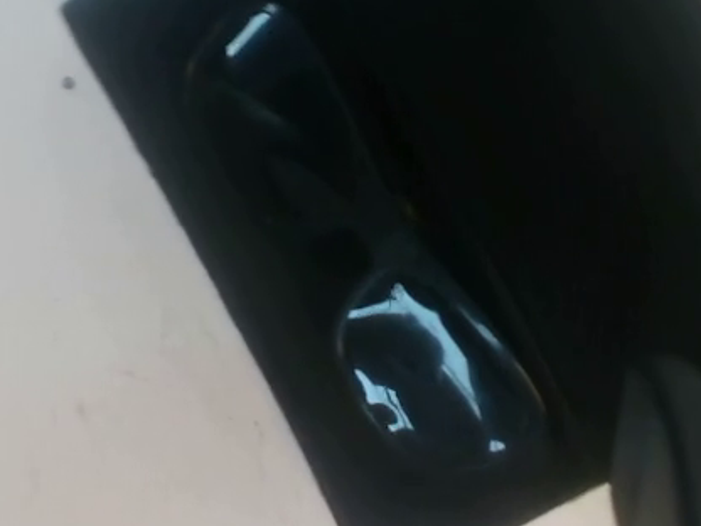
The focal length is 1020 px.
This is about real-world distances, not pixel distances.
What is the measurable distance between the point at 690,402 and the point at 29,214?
0.21 m

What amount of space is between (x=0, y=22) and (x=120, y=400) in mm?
105

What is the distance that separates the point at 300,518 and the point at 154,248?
83 mm

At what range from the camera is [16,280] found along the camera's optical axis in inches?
10.62

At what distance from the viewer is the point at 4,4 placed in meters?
0.27

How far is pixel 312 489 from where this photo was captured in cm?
27.6

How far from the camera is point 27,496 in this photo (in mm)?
272

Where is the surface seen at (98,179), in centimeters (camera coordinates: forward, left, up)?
(27.1, 6.7, 2.2)

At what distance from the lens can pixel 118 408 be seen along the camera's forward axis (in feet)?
0.89

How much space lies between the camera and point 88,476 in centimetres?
27.3

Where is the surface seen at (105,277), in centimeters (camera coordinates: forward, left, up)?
(27.1, 6.5, -0.4)

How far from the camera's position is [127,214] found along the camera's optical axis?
271mm

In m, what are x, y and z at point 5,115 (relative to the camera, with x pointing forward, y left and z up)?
(0.268, 0.091, 0.039)

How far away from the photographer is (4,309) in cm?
27.0

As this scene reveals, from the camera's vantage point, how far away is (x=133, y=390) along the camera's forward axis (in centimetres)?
27.2
